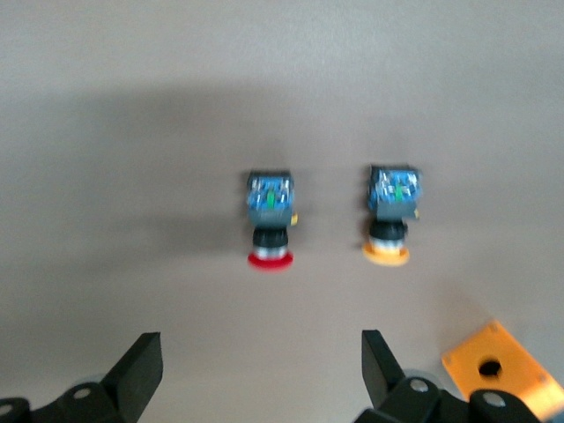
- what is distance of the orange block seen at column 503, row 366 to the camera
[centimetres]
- 31.2 centimetres, roughly.
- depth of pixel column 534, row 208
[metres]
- About 0.301 metres.
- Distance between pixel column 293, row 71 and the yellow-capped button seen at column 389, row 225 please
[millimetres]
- 140 millimetres
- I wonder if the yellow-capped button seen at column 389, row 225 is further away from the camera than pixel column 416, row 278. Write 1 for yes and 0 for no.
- 0
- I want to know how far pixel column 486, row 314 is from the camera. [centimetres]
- Around 34.2 centimetres.
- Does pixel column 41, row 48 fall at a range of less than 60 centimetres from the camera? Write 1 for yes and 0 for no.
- 1
